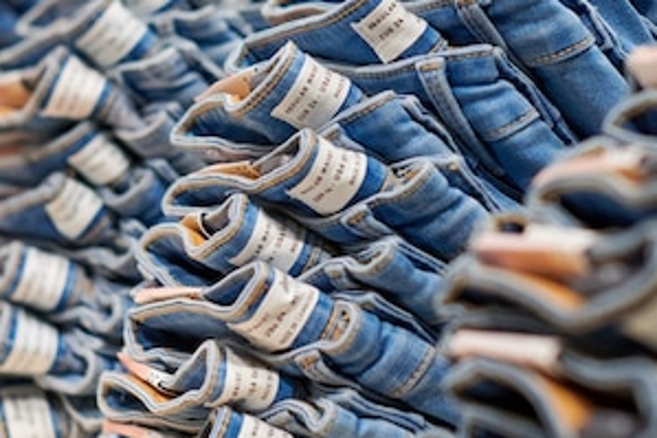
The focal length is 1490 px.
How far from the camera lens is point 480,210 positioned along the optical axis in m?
0.68

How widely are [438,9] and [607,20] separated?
0.26 ft

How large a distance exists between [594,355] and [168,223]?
0.32 meters

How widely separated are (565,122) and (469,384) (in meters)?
0.21

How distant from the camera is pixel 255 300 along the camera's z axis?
67 cm

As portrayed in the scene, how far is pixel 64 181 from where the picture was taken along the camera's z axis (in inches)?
35.7

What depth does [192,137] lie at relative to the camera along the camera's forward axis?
76cm

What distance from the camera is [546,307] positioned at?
1.56 ft

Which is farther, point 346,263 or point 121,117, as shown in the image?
point 121,117

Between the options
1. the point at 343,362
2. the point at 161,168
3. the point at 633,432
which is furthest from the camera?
the point at 161,168

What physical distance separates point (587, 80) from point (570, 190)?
182mm

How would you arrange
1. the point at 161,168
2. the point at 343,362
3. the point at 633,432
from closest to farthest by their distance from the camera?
the point at 633,432, the point at 343,362, the point at 161,168

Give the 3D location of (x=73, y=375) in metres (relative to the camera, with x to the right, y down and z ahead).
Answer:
(-0.15, 0.09, 0.90)

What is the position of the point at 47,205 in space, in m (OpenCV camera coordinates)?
(-0.17, -0.01, 0.91)

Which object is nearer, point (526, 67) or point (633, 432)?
point (633, 432)

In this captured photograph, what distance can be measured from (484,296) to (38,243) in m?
0.48

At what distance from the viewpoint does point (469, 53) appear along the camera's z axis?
2.23 feet

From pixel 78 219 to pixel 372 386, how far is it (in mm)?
290

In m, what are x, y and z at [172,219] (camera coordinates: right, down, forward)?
(-0.09, 0.00, 0.81)

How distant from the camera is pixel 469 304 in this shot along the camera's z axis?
0.54 metres

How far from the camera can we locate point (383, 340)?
0.67 m

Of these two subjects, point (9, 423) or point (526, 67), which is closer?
point (526, 67)

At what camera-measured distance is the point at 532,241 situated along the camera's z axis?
500 mm
